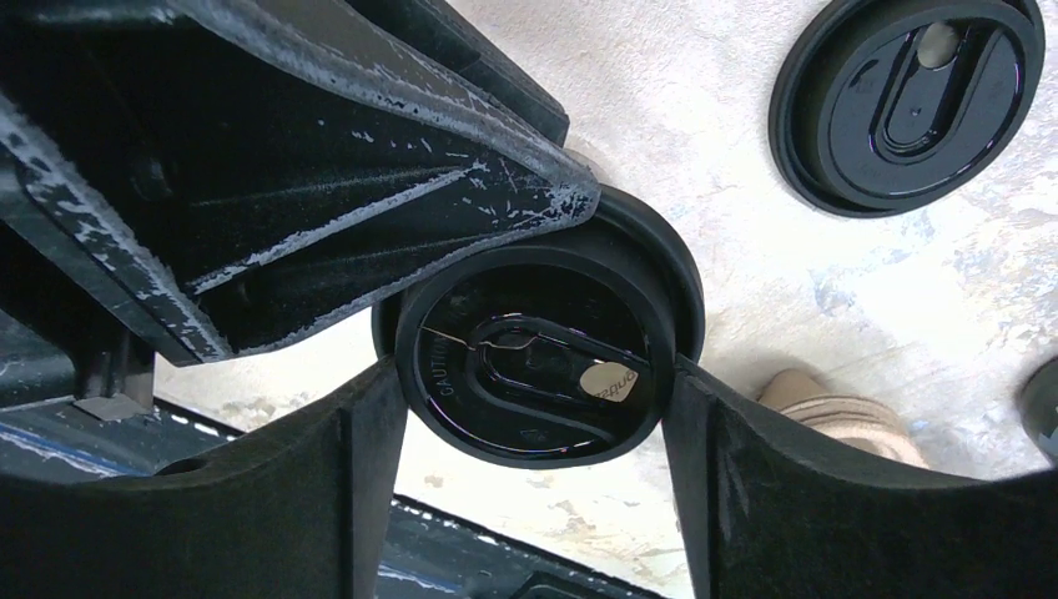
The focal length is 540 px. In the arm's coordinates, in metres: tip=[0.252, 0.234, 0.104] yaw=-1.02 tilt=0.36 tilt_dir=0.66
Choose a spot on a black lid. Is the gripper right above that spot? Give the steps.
Black lid: at (908, 77)
Where the gripper would land: (533, 363)
Gap right in the picture: about 0.122 m
Gap up in the picture: about 0.063 m
Picture right, in the arm's axes = (cos(yaw), sin(yaw)) = (cos(-1.02), sin(-1.02)) = (0.523, -0.852)
Picture up, in the arm's axes = (-sin(yaw), cos(yaw)) = (0.852, 0.523)
Move = gap right * picture right + gap up * picture up = 0.122 * (0.523, -0.852) + 0.063 * (0.852, 0.523) = (0.117, -0.071) m
New position = tip + move = (0.252, 0.234) + (0.117, -0.071) = (0.369, 0.163) m
Distance to move = sqrt(0.117^2 + (-0.071)^2) = 0.137 m
Lined up (within 0.02 m)? 0.137 >= 0.02, so no
